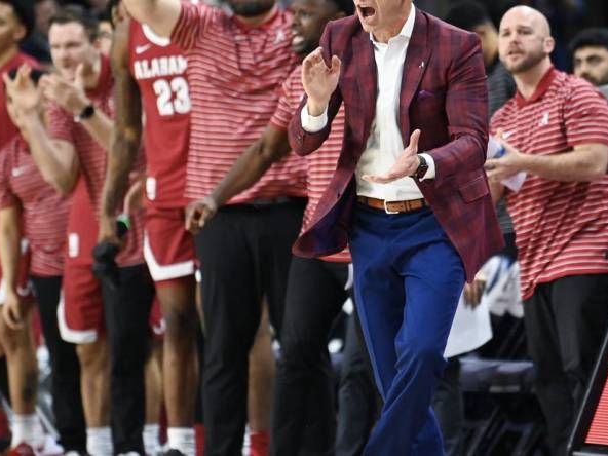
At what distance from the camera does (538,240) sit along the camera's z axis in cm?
1488

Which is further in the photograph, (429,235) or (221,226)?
(221,226)

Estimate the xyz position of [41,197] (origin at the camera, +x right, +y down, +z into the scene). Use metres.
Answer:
(-1.49, -0.17, 18.66)

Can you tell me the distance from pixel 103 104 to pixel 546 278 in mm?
4199

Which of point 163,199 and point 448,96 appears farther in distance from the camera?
point 163,199

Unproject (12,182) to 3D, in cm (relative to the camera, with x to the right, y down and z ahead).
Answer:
(-165, -26, 1864)

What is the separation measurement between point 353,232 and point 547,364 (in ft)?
8.69

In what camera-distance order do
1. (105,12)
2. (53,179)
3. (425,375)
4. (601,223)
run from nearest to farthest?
1. (425,375)
2. (601,223)
3. (53,179)
4. (105,12)

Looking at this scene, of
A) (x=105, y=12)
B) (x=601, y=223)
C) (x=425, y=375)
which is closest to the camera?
(x=425, y=375)

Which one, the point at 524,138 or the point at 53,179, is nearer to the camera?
the point at 524,138

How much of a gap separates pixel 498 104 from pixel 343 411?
370 centimetres

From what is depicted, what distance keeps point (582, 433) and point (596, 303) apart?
1633 mm

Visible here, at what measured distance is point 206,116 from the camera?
15339mm

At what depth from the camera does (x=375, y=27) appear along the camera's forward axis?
480 inches

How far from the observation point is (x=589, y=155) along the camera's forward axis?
14.3 metres

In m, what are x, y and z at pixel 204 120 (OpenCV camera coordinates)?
(-0.46, -0.50, 15.34)

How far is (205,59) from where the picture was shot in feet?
50.6

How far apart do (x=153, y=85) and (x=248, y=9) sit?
1.00m

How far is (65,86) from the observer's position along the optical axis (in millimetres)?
16893

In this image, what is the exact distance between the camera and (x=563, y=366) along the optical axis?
48.9ft

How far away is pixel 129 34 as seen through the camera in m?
16.4

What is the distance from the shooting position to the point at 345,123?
492 inches

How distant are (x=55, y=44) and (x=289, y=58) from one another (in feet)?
10.3
